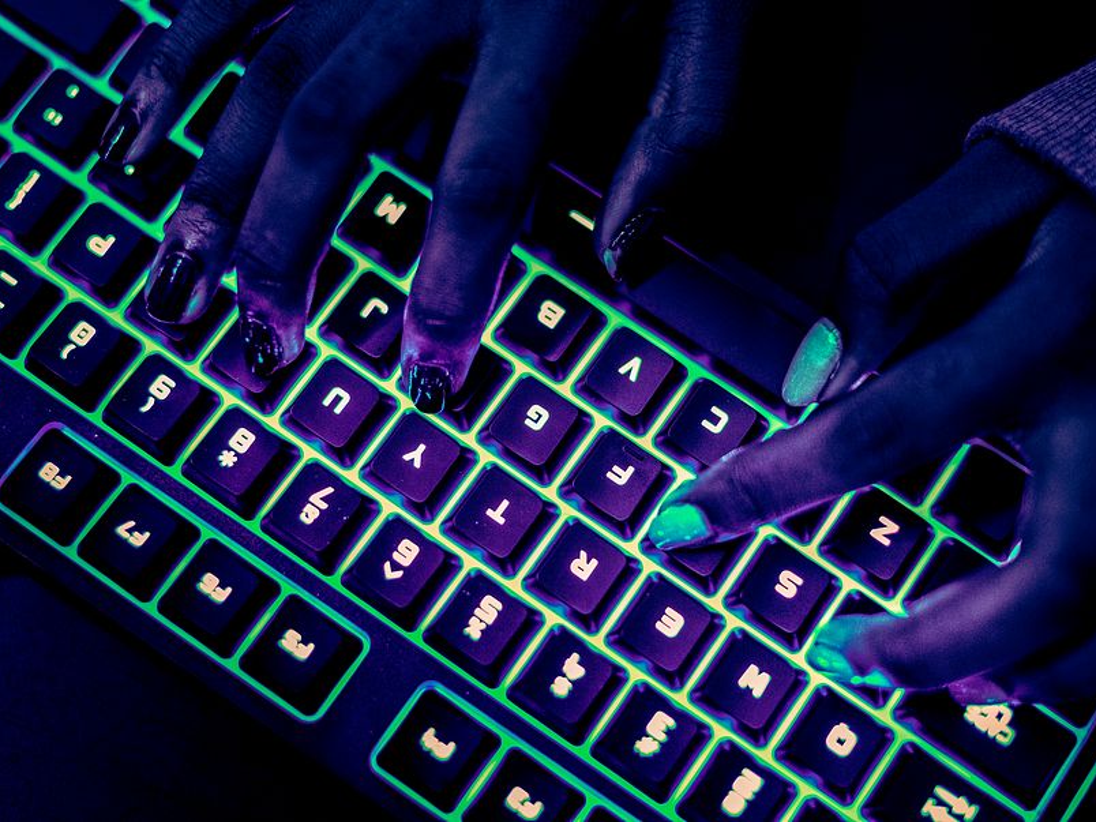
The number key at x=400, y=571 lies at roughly 17.9 cm from the camera.
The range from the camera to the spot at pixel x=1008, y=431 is 19.3 cm.
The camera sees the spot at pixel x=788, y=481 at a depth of 18.6 cm.
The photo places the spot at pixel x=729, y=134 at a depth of 20.6 cm.
